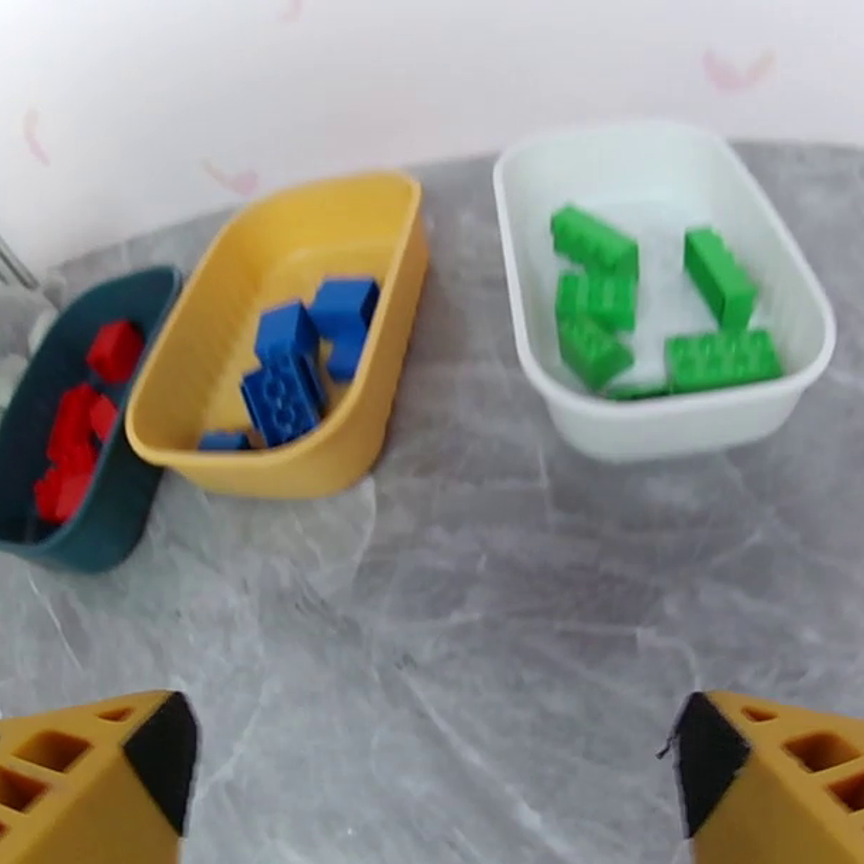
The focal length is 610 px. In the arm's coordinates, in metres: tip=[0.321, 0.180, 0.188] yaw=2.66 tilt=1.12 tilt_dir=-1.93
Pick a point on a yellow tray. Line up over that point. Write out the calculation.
Yellow tray: pixel (274, 249)
Spot straight below the gripper: (543, 775)
Error right in the image ≈ -0.167 m
Error up in the image ≈ 0.374 m
Image right, in the arm's axes = (cos(yaw), sin(yaw)) = (cos(2.66), sin(2.66)) = (-0.886, 0.463)
Image up, in the arm's axes = (-sin(yaw), cos(yaw)) = (-0.463, -0.886)
Move = error right · image right + error up · image up = -0.167 · (-0.886, 0.463) + 0.374 · (-0.463, -0.886) = (-0.025, -0.409) m
Goal = tip + move = (0.321, 0.180) + (-0.025, -0.409) = (0.296, -0.229) m
Distance to move = √((-0.025)² + (-0.409)²) = 0.410 m
Lined up to begin with (within 0.02 m)? 0.410 ≥ 0.02, so no
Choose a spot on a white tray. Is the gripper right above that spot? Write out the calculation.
White tray: pixel (658, 171)
Spot straight below the gripper: (543, 775)
Error right in the image ≈ 0.134 m
Error up in the image ≈ 0.363 m
Image right, in the arm's axes = (cos(yaw), sin(yaw)) = (cos(2.66), sin(2.66)) = (-0.886, 0.463)
Image up, in the arm's axes = (-sin(yaw), cos(yaw)) = (-0.463, -0.886)
Move = error right · image right + error up · image up = 0.134 · (-0.886, 0.463) + 0.363 · (-0.463, -0.886) = (-0.287, -0.260) m
Goal = tip + move = (0.321, 0.180) + (-0.287, -0.260) = (0.034, -0.080) m
Distance to move = √((-0.287)² + (-0.260)²) = 0.387 m
Lined up (within 0.02 m)? 0.387 ≥ 0.02, so no
